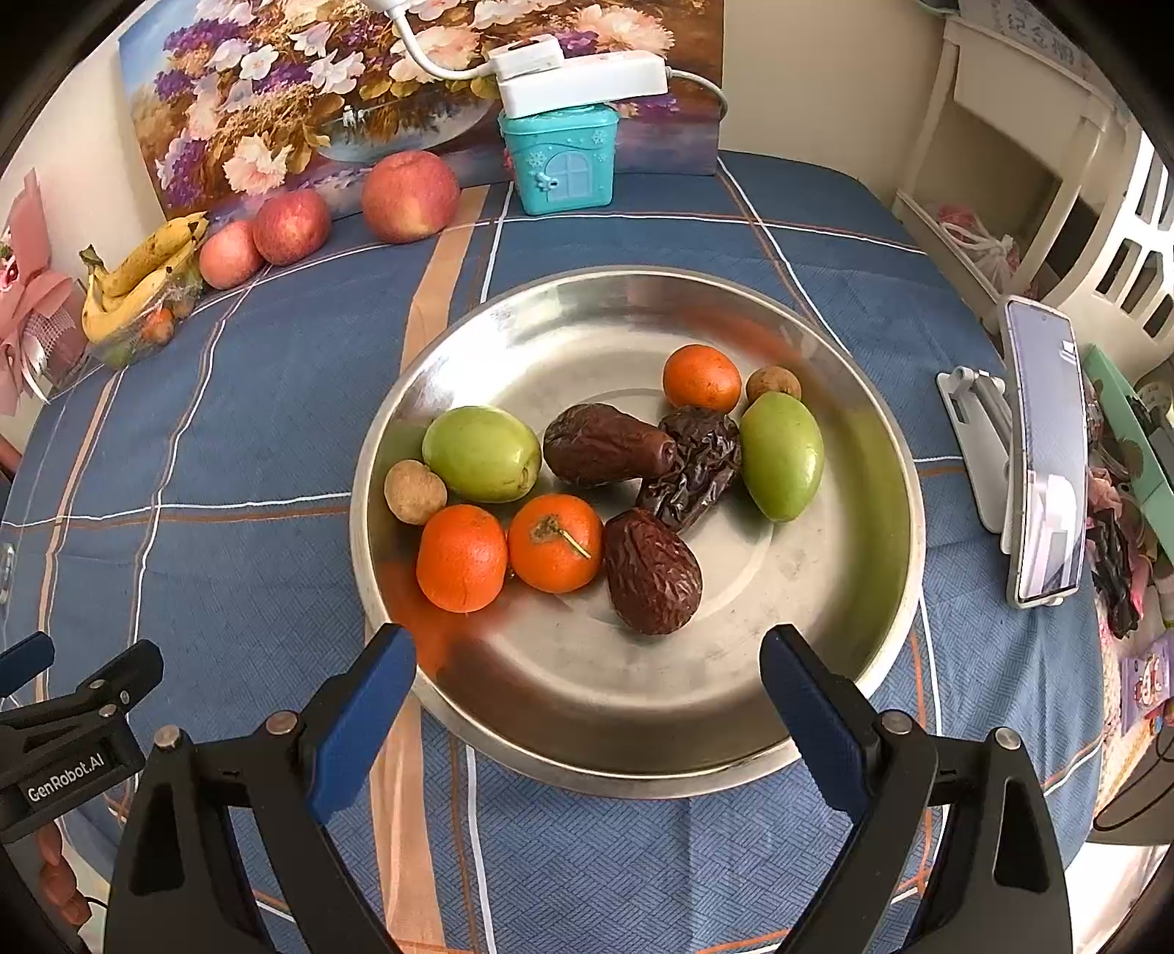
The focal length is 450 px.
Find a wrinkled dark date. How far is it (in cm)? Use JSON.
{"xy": [654, 574], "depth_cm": 14.4}
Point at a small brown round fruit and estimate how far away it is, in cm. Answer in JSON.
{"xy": [413, 492], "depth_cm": 16.2}
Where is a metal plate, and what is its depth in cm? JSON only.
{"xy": [540, 680], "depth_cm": 15.9}
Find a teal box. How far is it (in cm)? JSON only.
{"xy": [560, 150], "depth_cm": 24.2}
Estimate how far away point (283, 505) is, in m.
0.196
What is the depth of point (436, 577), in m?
0.150
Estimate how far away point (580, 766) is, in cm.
12.0
